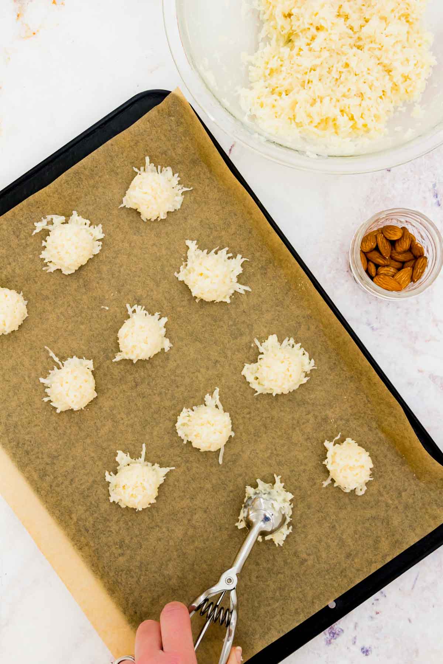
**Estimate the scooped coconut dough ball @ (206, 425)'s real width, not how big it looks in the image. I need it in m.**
0.04

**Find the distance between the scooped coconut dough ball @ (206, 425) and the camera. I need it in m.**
0.54

